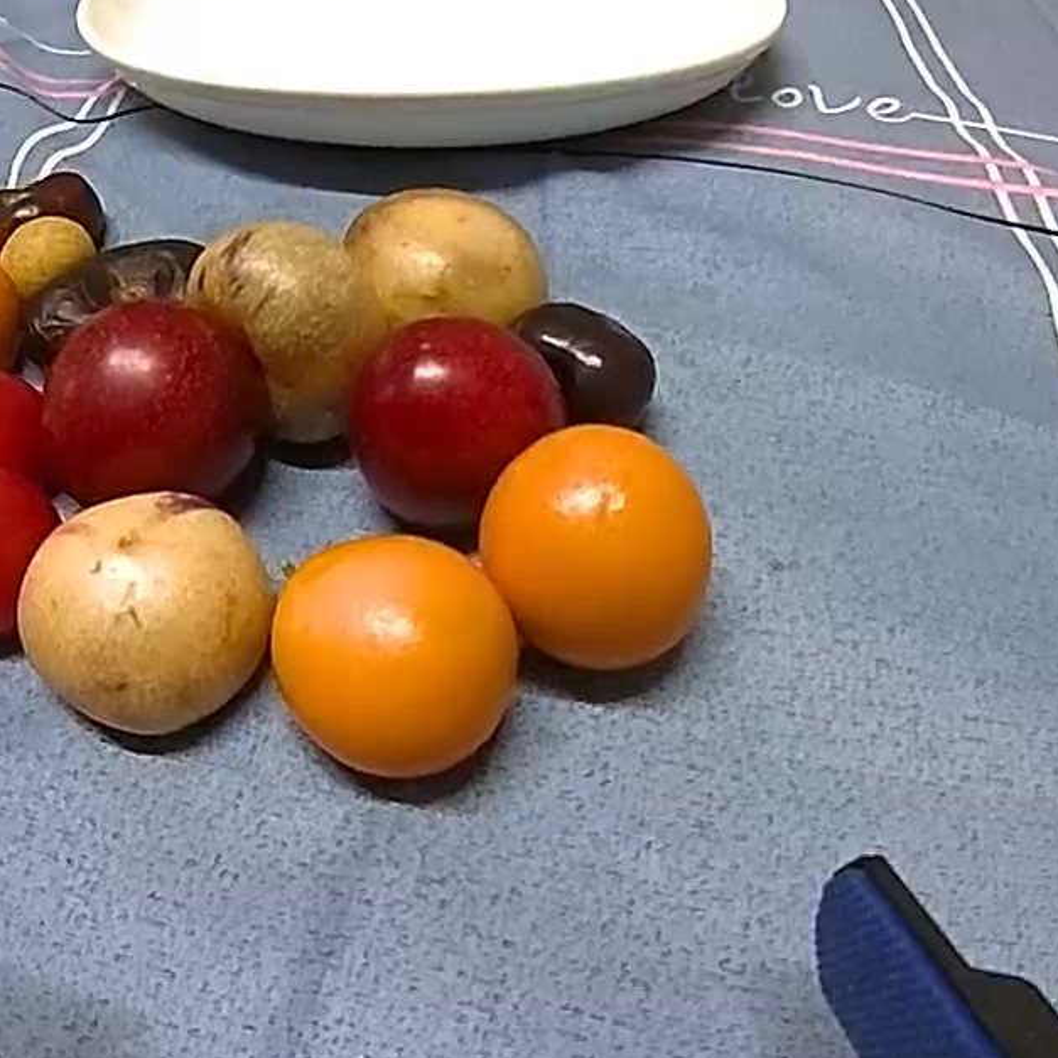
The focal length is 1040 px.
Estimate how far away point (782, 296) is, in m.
0.23
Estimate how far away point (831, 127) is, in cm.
29.3
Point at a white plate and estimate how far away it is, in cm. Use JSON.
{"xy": [426, 17], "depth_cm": 35.6}
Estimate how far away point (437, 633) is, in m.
0.14
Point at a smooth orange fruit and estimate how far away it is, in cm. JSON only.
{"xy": [594, 535], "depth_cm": 14.9}
